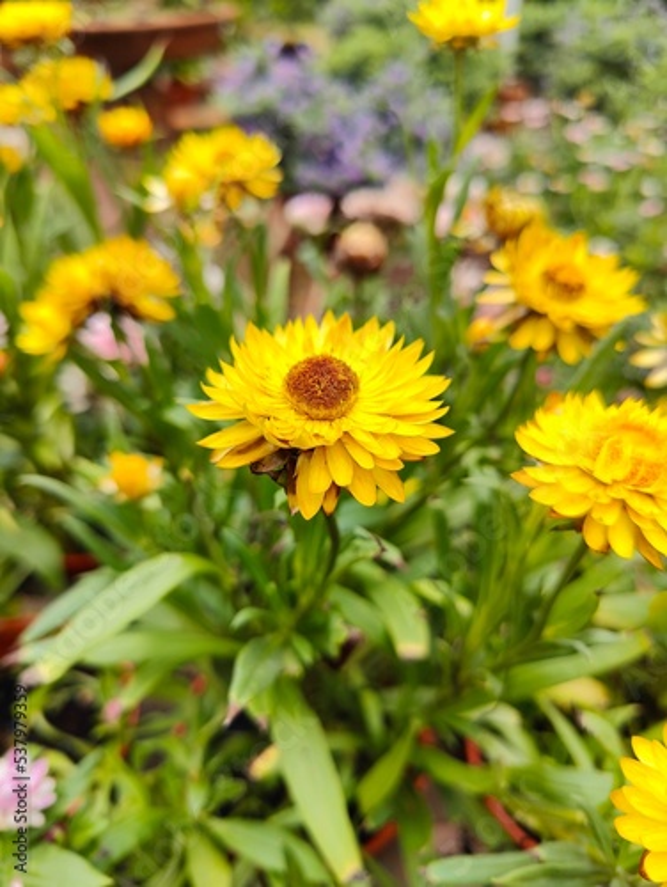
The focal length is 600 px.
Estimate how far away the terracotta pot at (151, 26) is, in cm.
78.8
